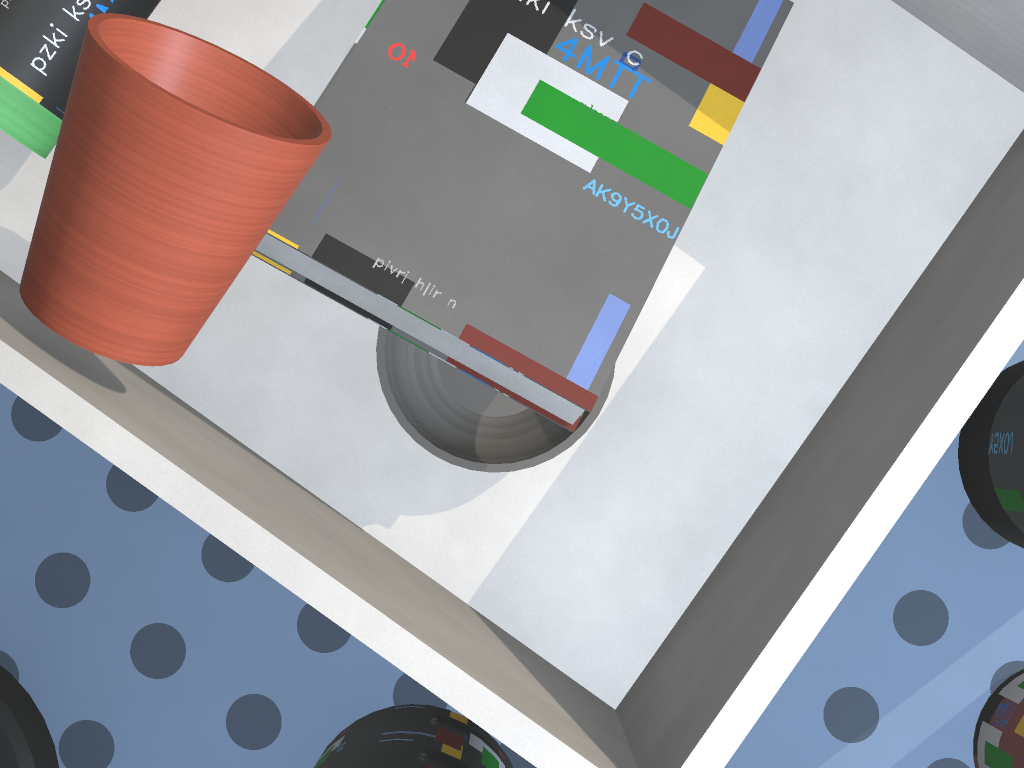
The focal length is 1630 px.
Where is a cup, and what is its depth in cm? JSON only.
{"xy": [160, 187], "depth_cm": 45.3}
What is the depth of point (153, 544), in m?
0.616
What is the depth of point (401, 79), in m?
0.546
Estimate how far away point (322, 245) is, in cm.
51.7
